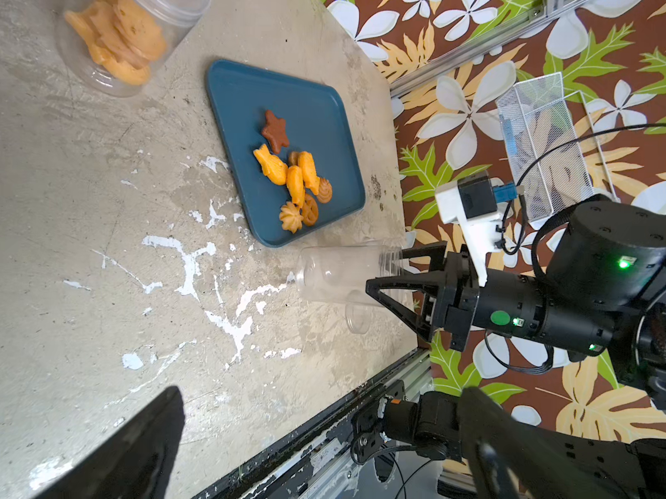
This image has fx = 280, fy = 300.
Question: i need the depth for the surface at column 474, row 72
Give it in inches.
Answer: 29.9 in

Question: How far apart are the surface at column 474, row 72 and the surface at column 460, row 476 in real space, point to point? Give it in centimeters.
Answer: 97.4 cm

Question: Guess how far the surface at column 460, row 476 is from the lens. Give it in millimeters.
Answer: 709 mm

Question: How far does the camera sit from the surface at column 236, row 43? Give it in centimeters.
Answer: 36.1 cm

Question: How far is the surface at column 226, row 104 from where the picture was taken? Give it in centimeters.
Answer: 33.2 cm

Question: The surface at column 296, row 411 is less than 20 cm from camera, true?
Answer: no

